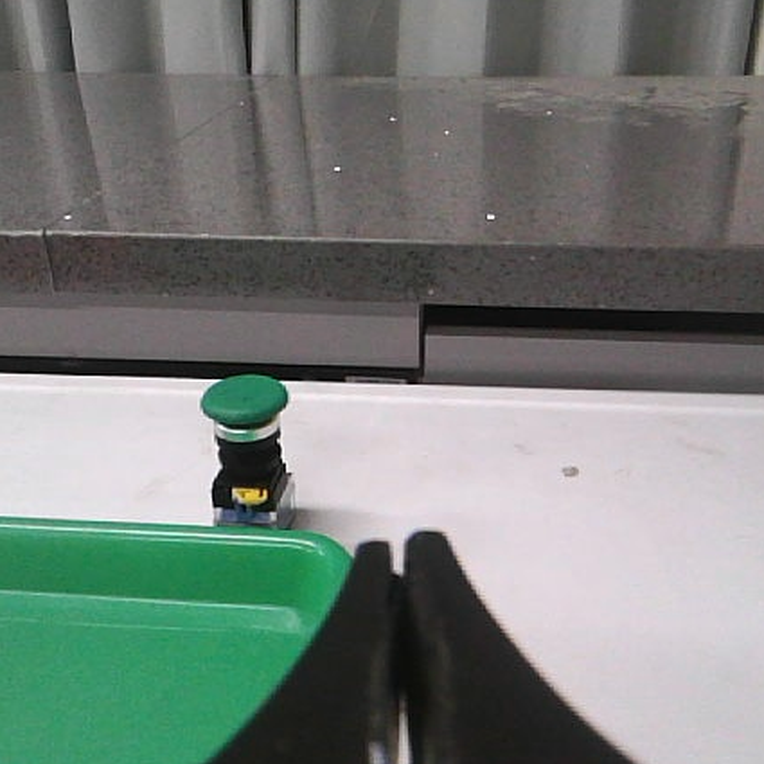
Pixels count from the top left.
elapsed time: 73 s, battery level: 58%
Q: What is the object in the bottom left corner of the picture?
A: A green tray
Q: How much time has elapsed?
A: 73 seconds
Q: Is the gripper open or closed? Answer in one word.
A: Closed
Q: what's the forward distance to the green button at (248,452) from the fingertips along the tool axis
In mm, please. Use a full sentence.
A: Counting only the direction the gripper points, the green button at (248,452) is ahead of the jaw tips by 251 millimeters.
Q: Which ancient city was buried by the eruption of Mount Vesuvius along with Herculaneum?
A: The city of Pompeii was buried along with Herculaneum.
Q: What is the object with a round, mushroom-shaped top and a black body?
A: A push button
